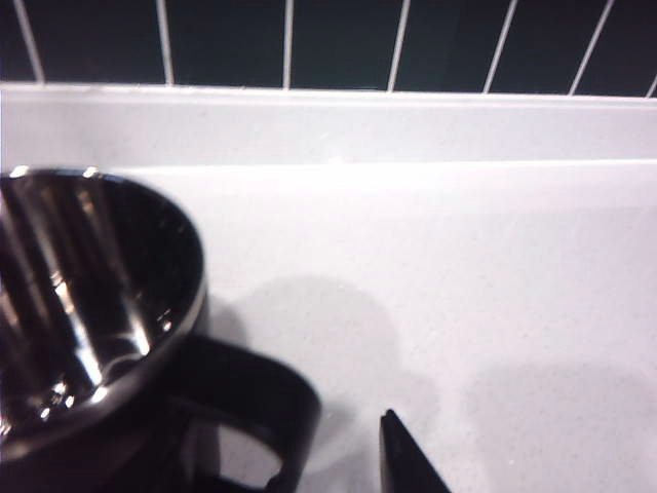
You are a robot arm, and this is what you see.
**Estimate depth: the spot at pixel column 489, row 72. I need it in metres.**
Depth: 0.351 metres.

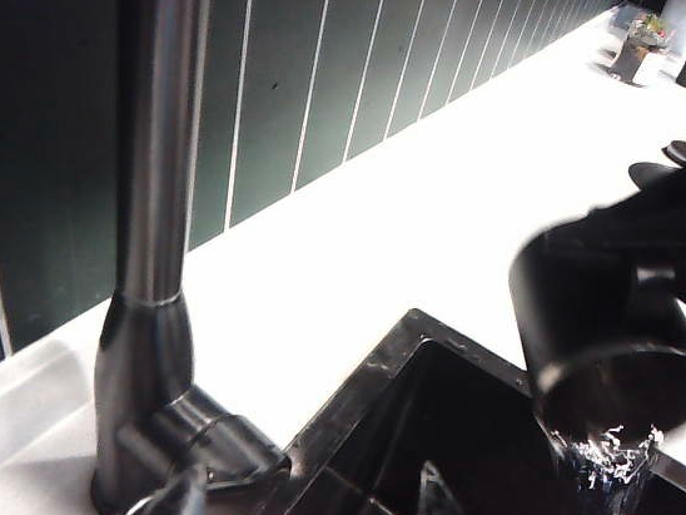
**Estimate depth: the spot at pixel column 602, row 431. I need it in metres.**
Depth: 0.287 metres.

